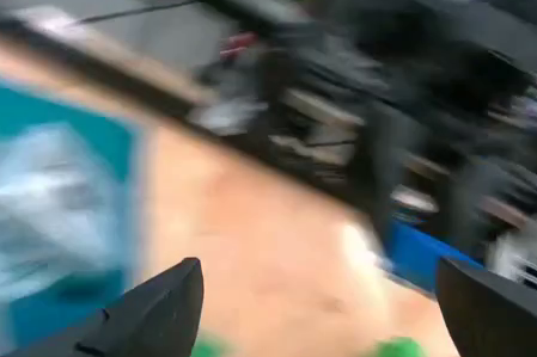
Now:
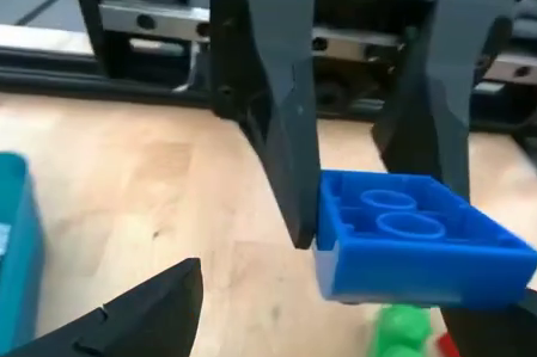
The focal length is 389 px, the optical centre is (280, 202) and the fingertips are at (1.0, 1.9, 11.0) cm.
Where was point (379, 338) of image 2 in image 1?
out of view
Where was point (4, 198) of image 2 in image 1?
[108, 160]
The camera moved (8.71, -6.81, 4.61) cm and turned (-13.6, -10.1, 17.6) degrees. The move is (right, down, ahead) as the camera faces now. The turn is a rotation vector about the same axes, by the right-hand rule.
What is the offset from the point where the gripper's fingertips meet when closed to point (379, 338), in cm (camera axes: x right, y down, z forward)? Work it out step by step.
Same point in image 1: out of view, so can't triangulate
Depth ≈ 23.3 cm
Right of the camera = (x − centre x) × depth ÷ focal length = (379 − 280) × 23.3 ÷ 389 = 5.9 cm
Down from the camera = (y − centre y) × depth ÷ focal length = (338 − 202) × 23.3 ÷ 389 = 8.1 cm
Offset = (right, down, depth) − fingertips = (5.9, 8.1, 23.3) − (1.0, 1.9, 11.0) = (4.9, 6.2, 12.3) cm
If I closed now, would that point be between the fingertips? no
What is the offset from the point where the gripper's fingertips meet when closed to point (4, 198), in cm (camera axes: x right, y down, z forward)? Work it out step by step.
Same point in image 1: (108, 160)
Lens distortion: small
With the camera's turn undone = (108, 160) rotated by (13.6, 10.1, -17.6) degrees = (161, 113)
Disparity in x = 161 − 4 = 157 px
Pixels from centre = 161 − 280 = -119 px
Depth = (focal length × move right − pixels from centre × move ahead) ÷ disparity = (389 × 8.71 − (-119) × 4.61) ÷ 157 = (3388.19 − (-548.59)) ÷ 157 = 3936.78 ÷ 157 = 25.1 cm
Right of the camera ≈ -18.1 cm
Down from the camera ≈ -0.2 cm
Offset = (right, down, depth) − fingertips = (-18.1, -0.2, 25.1) − (1.0, 1.9, 11.0) = (-19.1, -2.1, 14.1) cm
If I closed now, would that point be between the fingertips? no
